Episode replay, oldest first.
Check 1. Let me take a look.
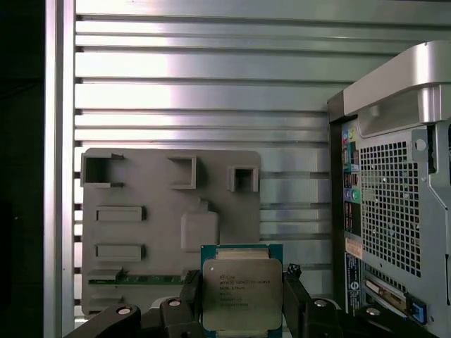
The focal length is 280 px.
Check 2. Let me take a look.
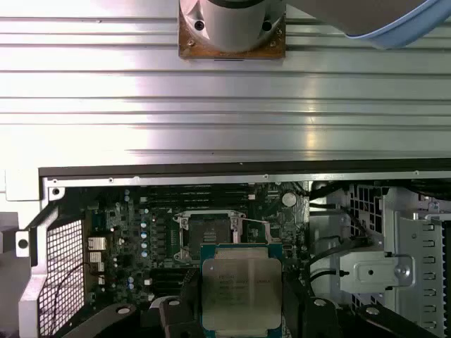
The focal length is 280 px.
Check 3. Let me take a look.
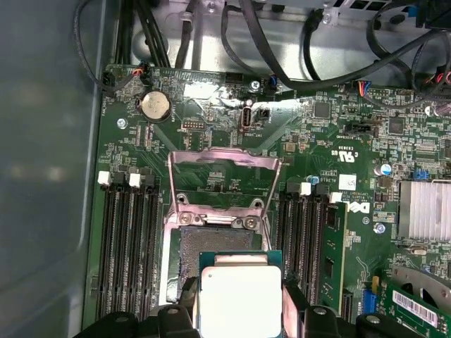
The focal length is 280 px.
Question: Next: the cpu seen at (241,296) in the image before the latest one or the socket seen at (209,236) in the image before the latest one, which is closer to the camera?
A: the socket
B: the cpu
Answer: B

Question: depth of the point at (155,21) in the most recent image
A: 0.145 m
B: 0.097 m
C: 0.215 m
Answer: C

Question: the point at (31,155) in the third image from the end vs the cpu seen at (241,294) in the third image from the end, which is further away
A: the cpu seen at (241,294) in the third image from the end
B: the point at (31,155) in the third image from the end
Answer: B

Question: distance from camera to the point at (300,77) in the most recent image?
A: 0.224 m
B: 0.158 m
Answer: A

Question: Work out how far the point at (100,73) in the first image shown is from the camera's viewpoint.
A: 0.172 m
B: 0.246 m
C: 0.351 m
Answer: C

